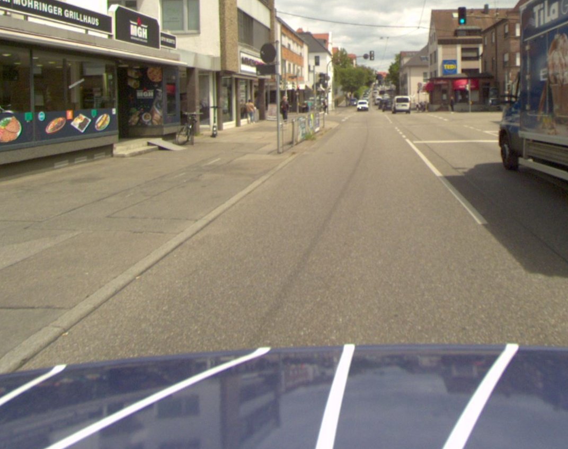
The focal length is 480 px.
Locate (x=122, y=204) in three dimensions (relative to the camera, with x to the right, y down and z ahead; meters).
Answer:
(-2.54, -0.40, 8.37)

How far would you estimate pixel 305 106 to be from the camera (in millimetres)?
50762

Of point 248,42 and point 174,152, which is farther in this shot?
point 248,42

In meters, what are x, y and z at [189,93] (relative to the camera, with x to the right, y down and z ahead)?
(-3.90, -5.48, 20.19)

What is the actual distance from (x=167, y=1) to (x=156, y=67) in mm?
8628

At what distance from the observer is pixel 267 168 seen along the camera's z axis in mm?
11999

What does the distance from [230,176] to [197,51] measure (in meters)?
13.5

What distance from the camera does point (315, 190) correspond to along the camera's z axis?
9227 millimetres

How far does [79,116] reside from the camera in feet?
38.7

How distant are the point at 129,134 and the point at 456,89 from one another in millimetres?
44761

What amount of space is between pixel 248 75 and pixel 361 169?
674 inches

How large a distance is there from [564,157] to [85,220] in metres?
6.74

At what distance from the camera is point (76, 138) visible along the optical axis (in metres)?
11.8

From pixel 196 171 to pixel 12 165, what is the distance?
3573 mm

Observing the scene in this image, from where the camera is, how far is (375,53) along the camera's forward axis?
4735cm

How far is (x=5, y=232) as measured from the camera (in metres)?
7.00

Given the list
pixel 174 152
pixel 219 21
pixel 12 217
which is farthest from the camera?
pixel 219 21

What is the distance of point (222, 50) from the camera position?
71.8 ft

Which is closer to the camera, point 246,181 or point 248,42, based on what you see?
point 246,181

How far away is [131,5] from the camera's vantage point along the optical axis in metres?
27.4

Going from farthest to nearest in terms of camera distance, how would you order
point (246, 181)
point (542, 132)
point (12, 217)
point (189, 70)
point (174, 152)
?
point (189, 70) > point (174, 152) > point (246, 181) > point (12, 217) > point (542, 132)

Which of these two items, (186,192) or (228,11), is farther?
(228,11)

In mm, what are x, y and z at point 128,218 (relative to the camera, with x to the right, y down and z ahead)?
(-2178, -163, 7483)
